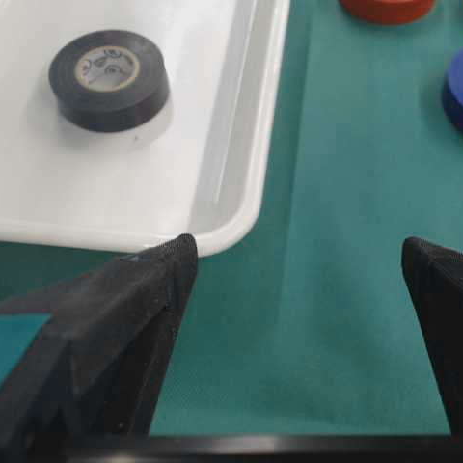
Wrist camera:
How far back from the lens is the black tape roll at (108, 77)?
Around 38.0 centimeters.
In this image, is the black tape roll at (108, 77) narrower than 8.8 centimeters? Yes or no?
Yes.
